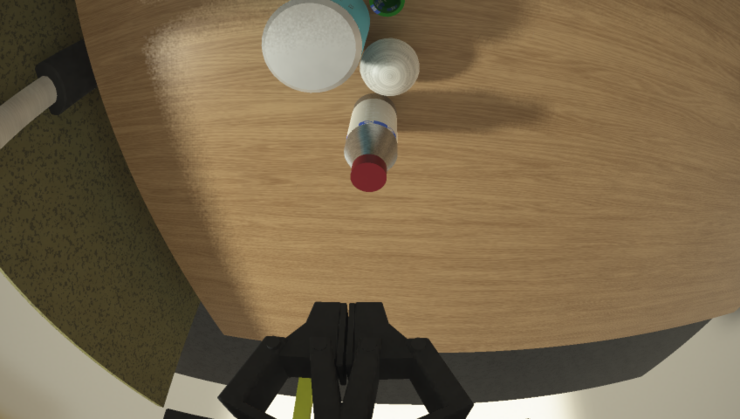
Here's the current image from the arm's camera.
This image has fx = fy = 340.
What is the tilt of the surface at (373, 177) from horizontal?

0 deg.

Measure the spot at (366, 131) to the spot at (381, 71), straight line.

2.2 inches.

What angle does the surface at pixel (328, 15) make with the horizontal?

0 deg.

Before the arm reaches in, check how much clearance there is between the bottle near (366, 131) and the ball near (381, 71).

0.5 inches.

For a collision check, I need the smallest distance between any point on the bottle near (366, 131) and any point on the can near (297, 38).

2.0 inches.

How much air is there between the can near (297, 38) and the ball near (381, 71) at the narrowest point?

0.2 inches.

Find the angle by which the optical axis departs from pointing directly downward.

42 deg.

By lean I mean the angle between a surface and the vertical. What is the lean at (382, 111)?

0 deg.

